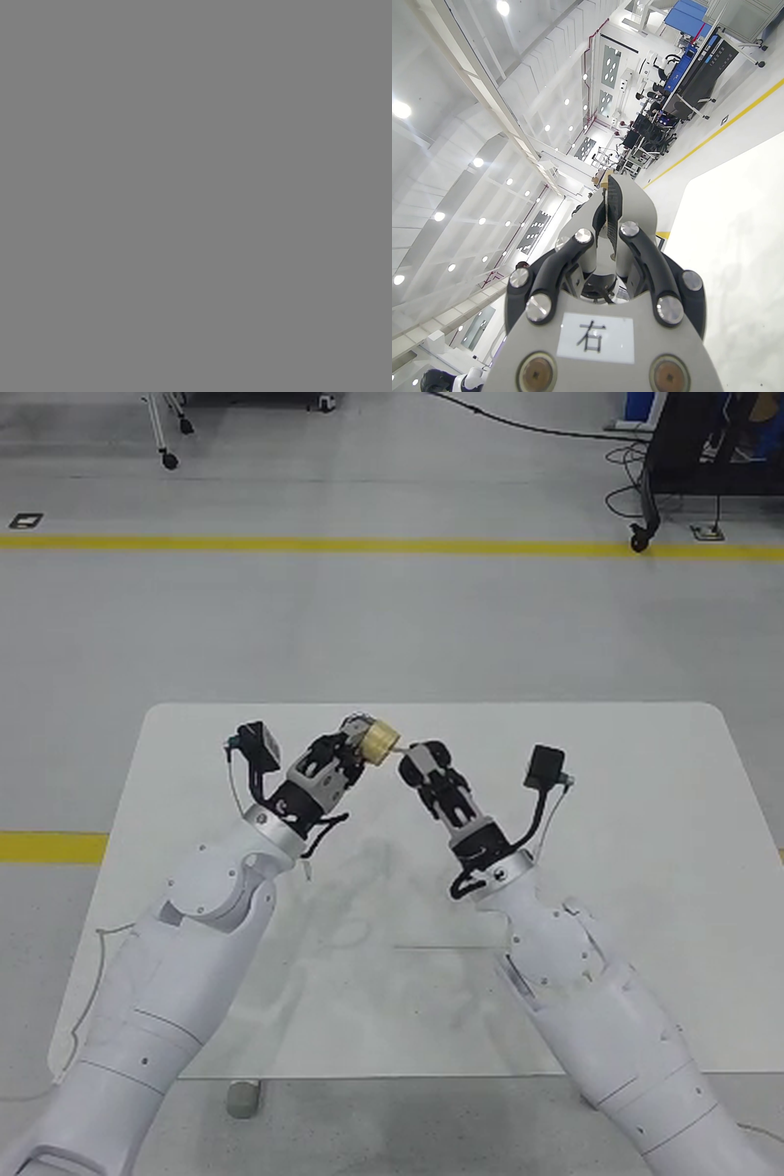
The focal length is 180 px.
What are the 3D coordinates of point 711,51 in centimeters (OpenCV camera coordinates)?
(160.9, -188.9, 198.7)

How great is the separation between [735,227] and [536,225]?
7.41 m

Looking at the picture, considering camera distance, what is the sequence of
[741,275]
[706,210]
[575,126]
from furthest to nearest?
[575,126] > [706,210] > [741,275]

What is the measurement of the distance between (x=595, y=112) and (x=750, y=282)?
792.4 centimetres

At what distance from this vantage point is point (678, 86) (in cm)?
248.8

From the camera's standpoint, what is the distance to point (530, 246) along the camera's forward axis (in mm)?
7146

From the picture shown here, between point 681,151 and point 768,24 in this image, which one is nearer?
point 768,24

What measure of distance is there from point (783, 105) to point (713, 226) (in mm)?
1669

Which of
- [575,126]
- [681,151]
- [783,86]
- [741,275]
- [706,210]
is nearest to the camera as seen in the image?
[741,275]

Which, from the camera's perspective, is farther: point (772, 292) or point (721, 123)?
point (721, 123)

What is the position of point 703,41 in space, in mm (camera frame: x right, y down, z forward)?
(1445, -1932, 1890)

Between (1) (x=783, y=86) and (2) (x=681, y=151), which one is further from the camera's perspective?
(2) (x=681, y=151)

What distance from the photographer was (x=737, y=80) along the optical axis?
2.12m

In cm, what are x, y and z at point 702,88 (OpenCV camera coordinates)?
(181.1, -170.5, 252.2)

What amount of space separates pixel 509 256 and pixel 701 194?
304.74 inches

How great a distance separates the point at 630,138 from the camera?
4680 millimetres

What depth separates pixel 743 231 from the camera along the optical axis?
298 millimetres

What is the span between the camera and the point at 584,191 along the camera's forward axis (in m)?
6.99

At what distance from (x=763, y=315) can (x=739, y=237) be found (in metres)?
0.13

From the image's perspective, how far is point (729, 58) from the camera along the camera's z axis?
1934 millimetres

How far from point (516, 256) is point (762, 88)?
792.2 cm

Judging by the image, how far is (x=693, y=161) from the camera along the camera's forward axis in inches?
95.98

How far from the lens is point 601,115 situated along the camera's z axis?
721.0cm
